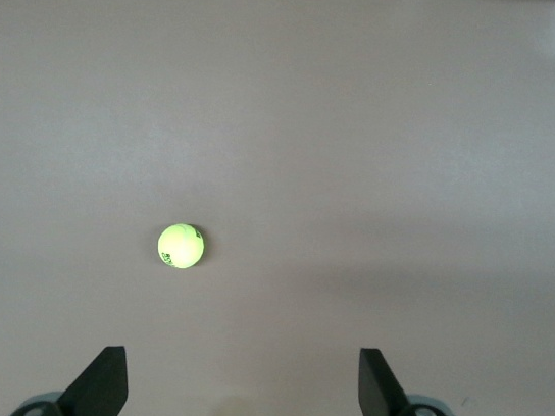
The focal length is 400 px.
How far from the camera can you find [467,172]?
25.23 inches

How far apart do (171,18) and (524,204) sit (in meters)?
0.633

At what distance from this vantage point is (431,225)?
0.644 m

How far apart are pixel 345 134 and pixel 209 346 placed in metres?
0.411

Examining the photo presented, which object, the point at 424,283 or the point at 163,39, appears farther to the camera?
the point at 424,283

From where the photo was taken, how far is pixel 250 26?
614 millimetres

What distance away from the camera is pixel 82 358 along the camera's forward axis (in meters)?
0.642

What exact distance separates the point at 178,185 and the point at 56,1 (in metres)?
0.333

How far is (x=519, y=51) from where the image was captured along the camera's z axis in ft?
2.067

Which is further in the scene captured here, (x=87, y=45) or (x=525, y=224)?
(x=525, y=224)

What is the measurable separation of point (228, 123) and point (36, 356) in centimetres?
50.2

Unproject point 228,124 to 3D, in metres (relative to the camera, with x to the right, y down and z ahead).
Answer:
(-0.078, -0.130, 0.623)

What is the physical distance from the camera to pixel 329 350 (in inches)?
25.72

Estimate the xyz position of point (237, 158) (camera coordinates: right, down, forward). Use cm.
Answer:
(-6.4, -7.8, 62.7)

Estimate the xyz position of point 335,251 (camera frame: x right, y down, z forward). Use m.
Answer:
(0.093, 0.071, 0.642)

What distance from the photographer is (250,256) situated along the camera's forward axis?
0.639m

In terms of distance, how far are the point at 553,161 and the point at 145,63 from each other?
26.22 inches

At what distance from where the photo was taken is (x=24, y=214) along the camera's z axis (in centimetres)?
62.3

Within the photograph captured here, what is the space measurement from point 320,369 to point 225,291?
0.682 ft

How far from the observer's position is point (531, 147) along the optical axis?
0.642 metres
